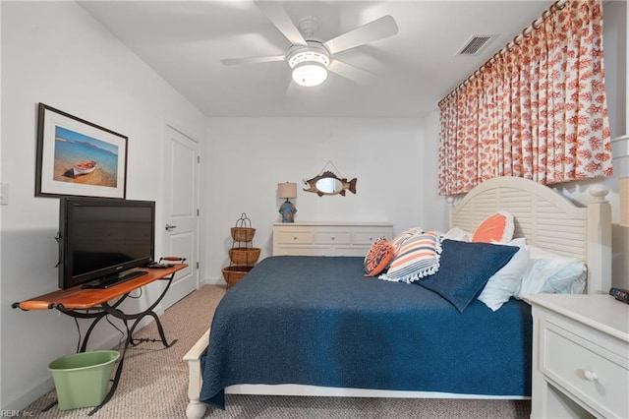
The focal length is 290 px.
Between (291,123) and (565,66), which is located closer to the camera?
(565,66)

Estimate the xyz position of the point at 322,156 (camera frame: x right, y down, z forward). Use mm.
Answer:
(120, -755, 4152)

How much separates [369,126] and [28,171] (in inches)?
141

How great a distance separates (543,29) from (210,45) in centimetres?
236

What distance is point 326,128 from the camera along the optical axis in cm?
414

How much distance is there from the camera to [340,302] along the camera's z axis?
58.1 inches

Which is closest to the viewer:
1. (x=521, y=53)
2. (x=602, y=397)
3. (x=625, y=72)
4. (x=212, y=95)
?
(x=602, y=397)

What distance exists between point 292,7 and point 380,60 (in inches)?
37.9

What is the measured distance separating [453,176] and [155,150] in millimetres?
3093

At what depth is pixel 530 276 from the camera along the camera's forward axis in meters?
1.57

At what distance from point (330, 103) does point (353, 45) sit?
1.71 m

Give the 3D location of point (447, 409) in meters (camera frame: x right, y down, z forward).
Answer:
(0.73, 1.10, 1.59)

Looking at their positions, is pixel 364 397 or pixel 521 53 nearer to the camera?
pixel 364 397

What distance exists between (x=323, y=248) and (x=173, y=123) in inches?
89.1

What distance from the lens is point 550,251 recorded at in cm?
174

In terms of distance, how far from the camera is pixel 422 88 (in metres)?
3.08

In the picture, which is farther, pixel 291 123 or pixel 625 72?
pixel 291 123

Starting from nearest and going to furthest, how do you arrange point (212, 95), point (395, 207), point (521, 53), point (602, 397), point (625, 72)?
1. point (602, 397)
2. point (625, 72)
3. point (521, 53)
4. point (212, 95)
5. point (395, 207)

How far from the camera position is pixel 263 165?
418cm

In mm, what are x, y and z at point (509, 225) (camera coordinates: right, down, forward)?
(1326, 110, 1966)

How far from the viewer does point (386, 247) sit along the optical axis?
211cm

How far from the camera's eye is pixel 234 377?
4.61 feet

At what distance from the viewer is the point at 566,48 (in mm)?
1747
